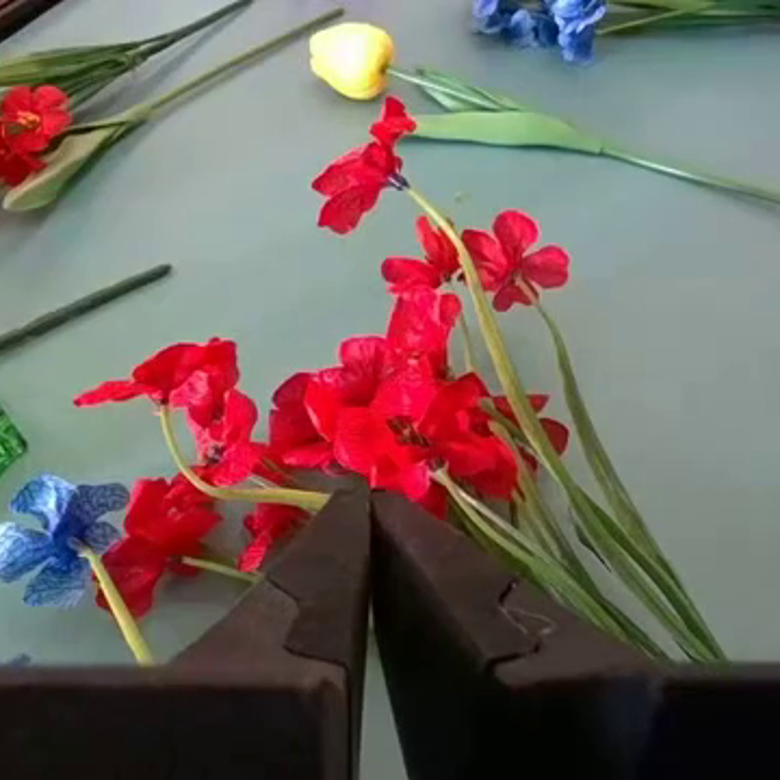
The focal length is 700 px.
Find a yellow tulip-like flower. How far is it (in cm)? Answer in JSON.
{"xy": [349, 46], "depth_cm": 35.8}
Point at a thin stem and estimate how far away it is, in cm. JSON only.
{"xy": [122, 616], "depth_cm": 17.0}
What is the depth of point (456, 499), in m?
0.15
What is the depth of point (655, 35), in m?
0.40
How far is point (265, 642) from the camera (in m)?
0.06
